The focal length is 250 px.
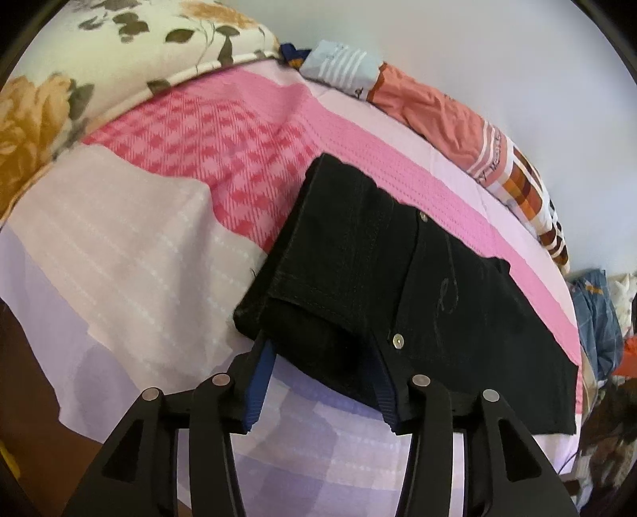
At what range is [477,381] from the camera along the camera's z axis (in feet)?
0.592

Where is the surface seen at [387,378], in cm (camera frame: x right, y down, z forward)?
(2.4, 3.8, 7.7)

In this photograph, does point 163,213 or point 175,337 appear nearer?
point 175,337

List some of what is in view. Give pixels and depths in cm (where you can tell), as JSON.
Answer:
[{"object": "flower pillow", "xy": [119, 48]}, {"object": "pink bed sheet", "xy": [223, 158], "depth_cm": 18.5}, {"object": "folded black pants", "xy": [397, 286], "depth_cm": 16.8}, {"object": "wall", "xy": [517, 48]}]

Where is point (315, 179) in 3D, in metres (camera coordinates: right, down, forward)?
(-0.003, -0.061, 0.159)

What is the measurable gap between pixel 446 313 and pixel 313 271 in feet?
0.423

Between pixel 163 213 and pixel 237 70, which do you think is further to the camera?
pixel 237 70

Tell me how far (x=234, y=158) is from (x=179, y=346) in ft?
0.559

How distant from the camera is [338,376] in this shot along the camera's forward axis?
4.92 inches

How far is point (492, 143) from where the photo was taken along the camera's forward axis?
0.410 metres

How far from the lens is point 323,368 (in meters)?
0.121

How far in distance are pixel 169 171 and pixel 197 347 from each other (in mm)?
150

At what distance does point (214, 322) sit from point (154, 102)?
0.306 metres

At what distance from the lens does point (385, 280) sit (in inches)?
6.44

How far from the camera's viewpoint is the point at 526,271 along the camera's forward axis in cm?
37.7

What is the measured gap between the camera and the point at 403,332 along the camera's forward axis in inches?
6.24

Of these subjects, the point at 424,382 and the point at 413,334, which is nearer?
the point at 424,382

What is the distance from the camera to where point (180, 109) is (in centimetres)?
22.5
